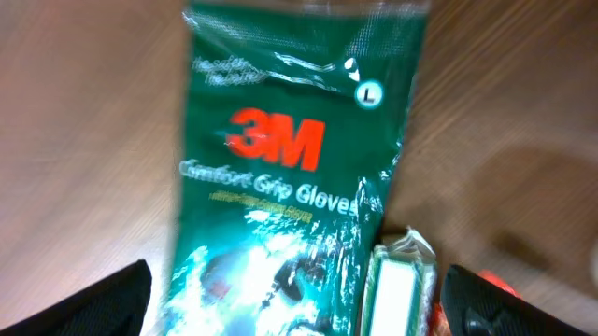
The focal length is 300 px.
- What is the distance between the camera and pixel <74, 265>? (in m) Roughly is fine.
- Maybe 0.24 meters.
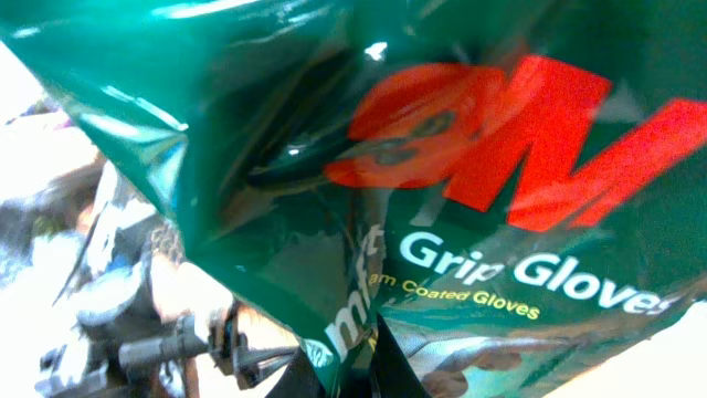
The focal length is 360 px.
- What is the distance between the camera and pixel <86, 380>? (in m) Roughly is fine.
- Maybe 0.38 meters.
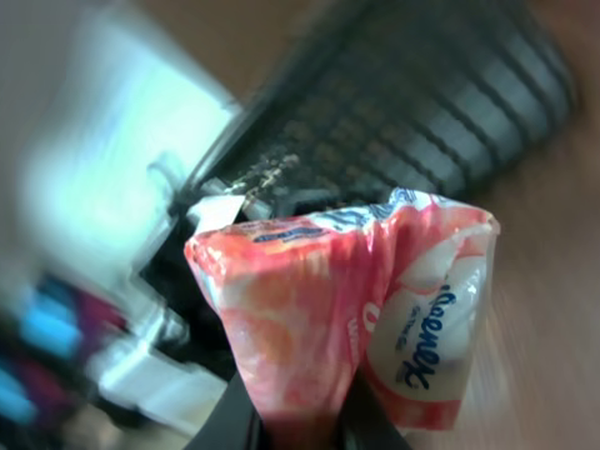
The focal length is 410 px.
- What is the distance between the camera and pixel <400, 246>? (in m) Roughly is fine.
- Maybe 0.10 meters.
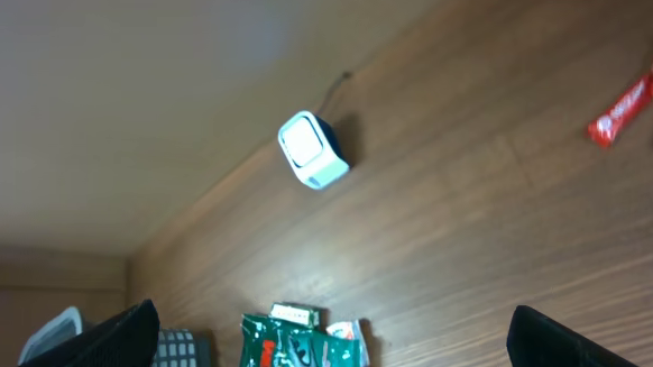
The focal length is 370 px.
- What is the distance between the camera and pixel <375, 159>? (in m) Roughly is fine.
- Maybe 0.66 meters.
